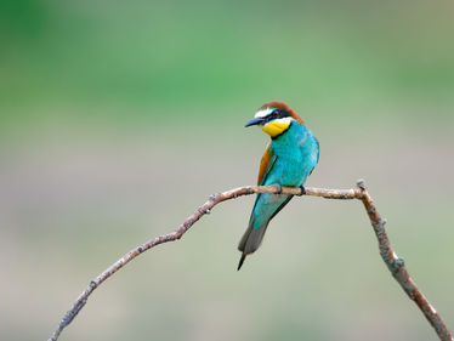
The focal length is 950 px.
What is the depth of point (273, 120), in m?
1.248
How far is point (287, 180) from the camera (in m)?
1.282
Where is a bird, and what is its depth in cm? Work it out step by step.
Position in the image: (278, 168)
Edges: (238, 270), (293, 111)
Size in the image = √((293 - 238)² + (270 - 111)²) = 168 px
Actual size ≈ 22.5 cm
Depth = focal length · actual size / size in the image = 950 · 22.5 / 168 = 127.2 cm
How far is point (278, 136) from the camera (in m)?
1.282
